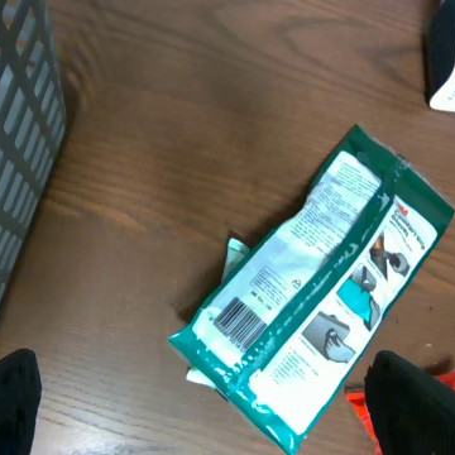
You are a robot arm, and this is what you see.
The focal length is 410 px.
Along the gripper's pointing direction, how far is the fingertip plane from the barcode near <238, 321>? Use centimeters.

Approximately 20.0 cm.

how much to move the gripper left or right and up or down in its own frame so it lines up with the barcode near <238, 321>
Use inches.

1.2 in to the right, then 5.7 in down.

